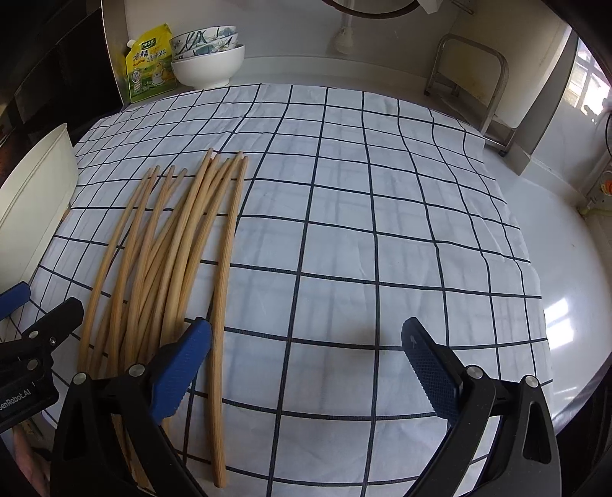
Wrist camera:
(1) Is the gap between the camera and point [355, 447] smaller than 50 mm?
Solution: no
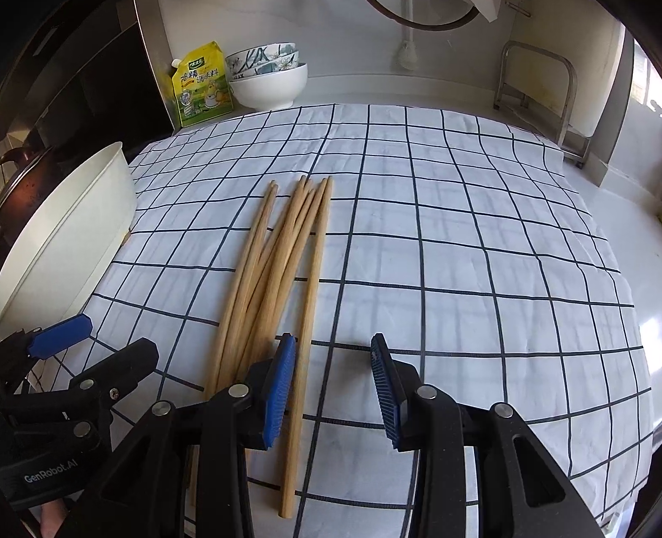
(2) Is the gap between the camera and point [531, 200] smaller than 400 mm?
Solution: yes
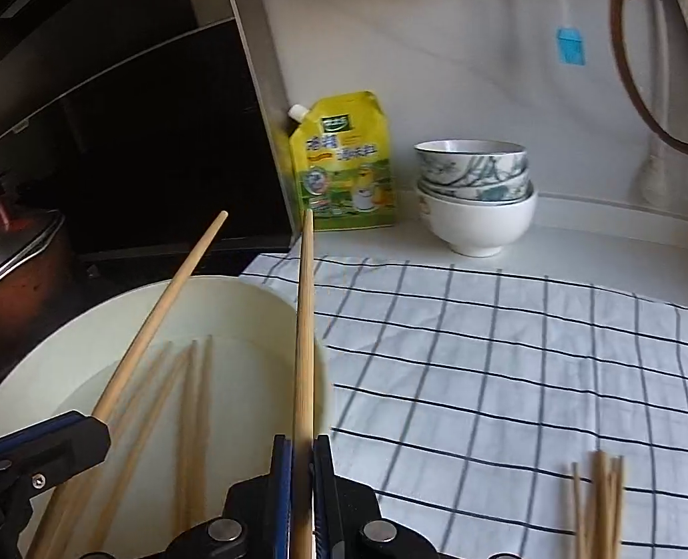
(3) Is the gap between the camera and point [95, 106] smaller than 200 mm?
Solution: no
